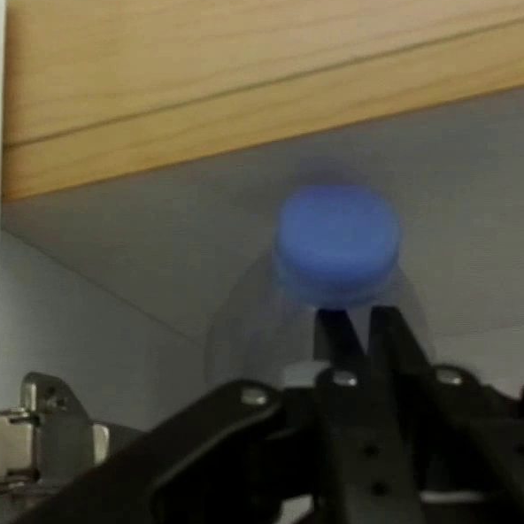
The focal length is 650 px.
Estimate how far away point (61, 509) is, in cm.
9.2
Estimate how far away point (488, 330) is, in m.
0.39
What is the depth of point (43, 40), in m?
0.18
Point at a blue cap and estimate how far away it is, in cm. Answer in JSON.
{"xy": [339, 226], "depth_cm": 17.8}
